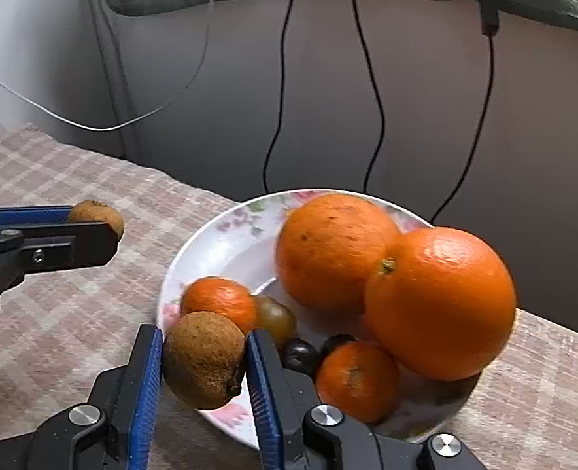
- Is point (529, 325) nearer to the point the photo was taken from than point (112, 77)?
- yes
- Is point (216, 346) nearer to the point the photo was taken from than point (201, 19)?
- yes
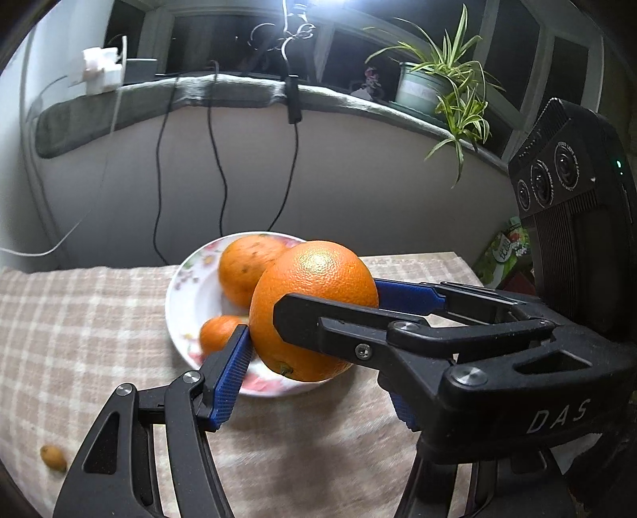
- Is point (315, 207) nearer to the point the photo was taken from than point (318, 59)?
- yes
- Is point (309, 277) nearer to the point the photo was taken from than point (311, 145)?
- yes
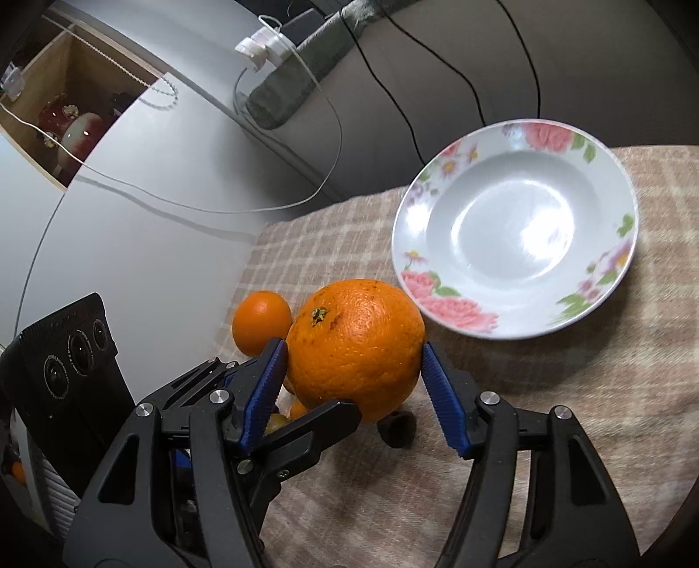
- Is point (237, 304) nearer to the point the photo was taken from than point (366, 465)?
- no
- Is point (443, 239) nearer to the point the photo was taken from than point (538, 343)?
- no
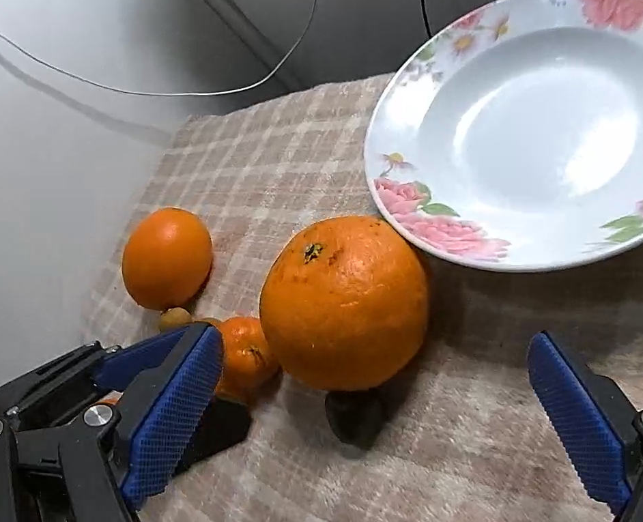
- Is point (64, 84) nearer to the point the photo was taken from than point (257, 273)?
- no
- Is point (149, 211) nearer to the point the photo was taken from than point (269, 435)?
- no
